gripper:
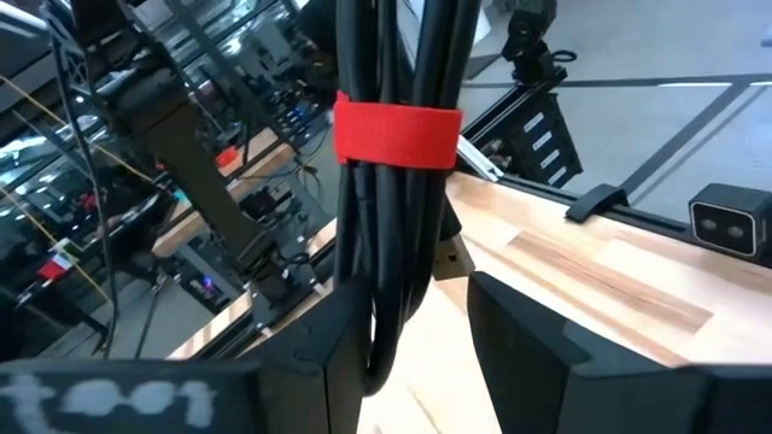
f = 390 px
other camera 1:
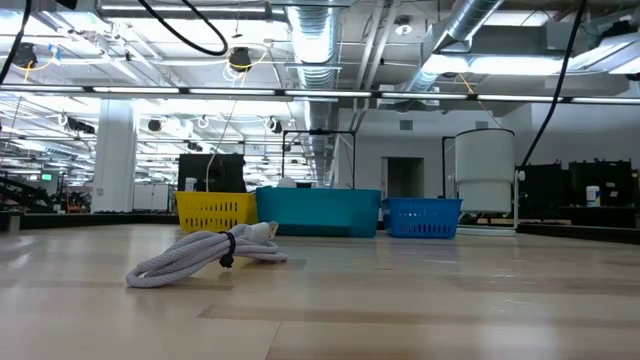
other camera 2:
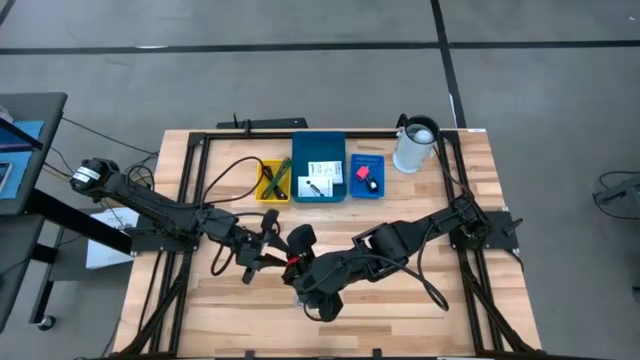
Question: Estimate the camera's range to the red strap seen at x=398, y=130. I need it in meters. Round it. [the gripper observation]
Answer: Its depth is about 0.08 metres.

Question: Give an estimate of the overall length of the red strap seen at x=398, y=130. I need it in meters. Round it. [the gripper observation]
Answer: close to 0.03 metres

